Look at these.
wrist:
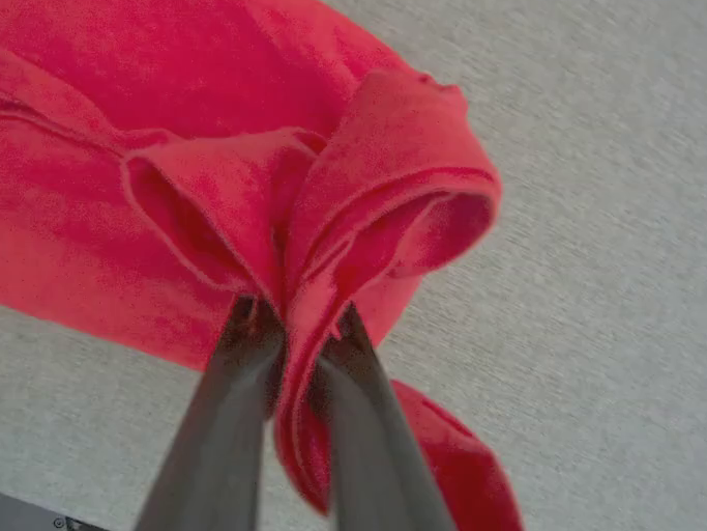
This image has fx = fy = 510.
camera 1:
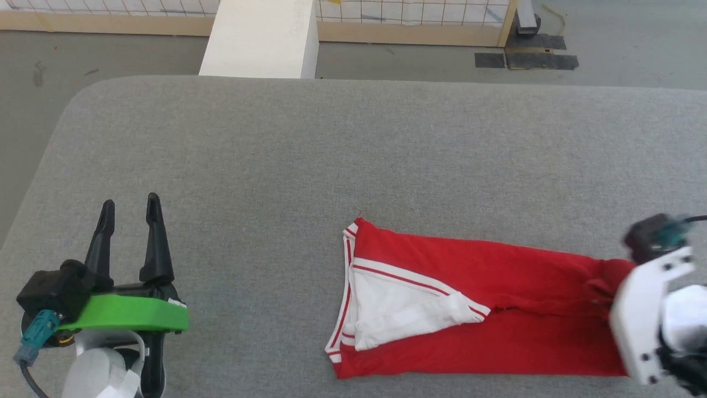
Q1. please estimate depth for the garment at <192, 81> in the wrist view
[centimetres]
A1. 15.8 centimeters

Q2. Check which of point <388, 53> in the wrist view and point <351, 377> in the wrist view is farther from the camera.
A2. point <388, 53> in the wrist view

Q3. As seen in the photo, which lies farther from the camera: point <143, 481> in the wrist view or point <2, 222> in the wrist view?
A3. point <143, 481> in the wrist view

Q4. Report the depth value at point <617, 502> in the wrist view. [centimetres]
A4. 24.0 centimeters

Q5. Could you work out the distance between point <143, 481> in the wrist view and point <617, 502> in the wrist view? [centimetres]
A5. 19.7 centimeters

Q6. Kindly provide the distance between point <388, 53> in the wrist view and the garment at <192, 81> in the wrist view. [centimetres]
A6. 6.8 centimeters

